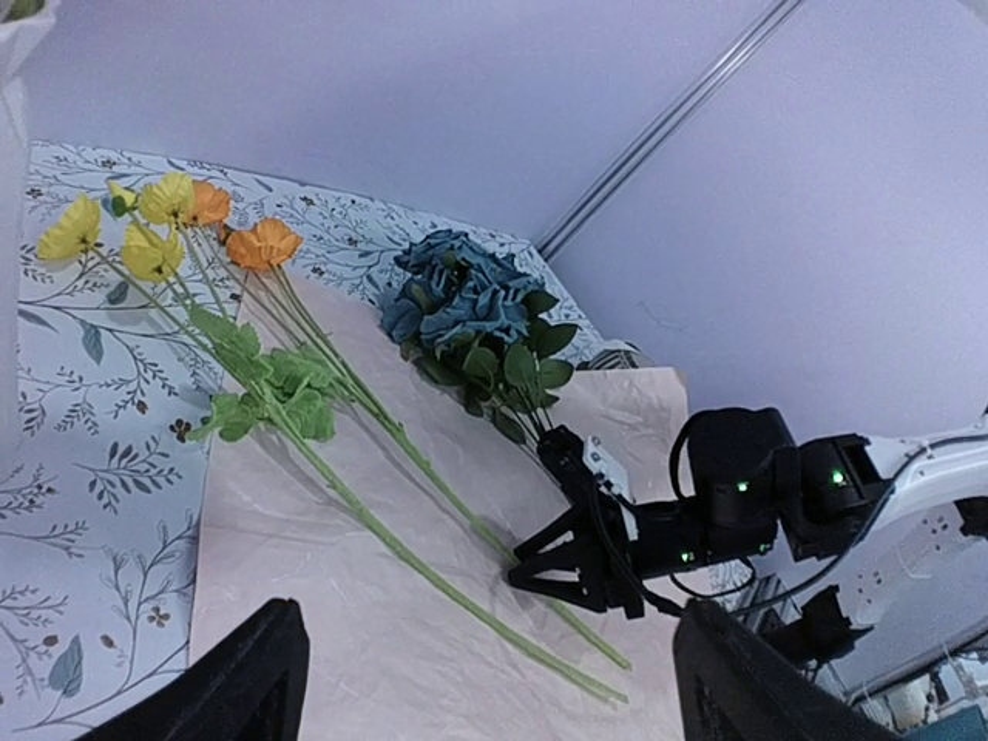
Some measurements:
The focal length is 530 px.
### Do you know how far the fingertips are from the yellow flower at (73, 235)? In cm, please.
37.9 centimeters

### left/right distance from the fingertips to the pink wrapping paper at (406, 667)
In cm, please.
5.2 centimeters to the left

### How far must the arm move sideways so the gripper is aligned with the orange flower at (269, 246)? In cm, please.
18.6 centimeters to the left

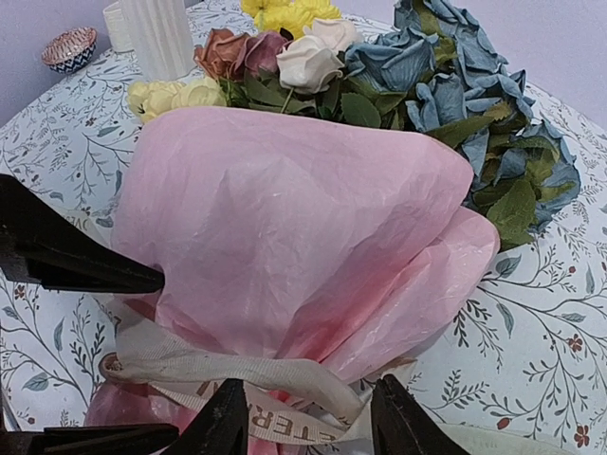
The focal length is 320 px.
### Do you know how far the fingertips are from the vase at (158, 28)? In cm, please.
40.5 centimeters

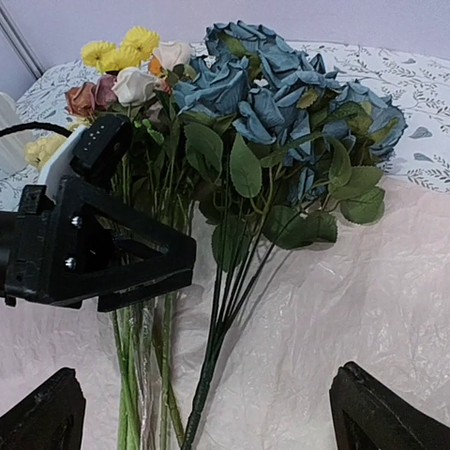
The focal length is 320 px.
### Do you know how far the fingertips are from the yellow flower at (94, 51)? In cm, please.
43.3 centimeters

